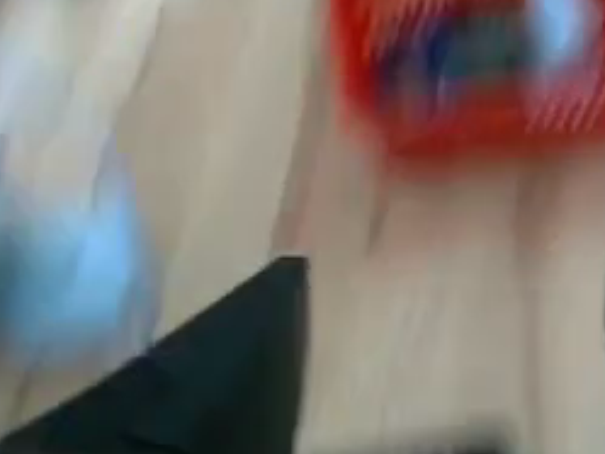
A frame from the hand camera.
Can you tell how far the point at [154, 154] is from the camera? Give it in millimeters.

405 millimeters.

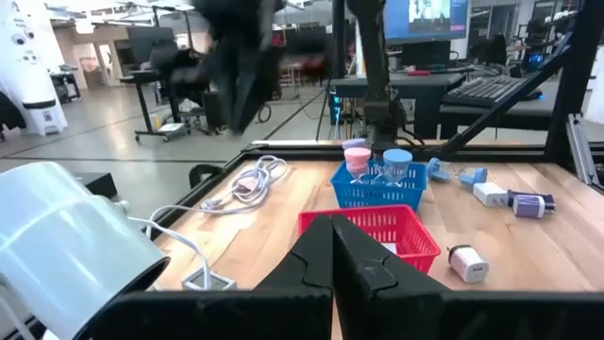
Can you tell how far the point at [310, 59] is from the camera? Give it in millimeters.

308 millimeters.

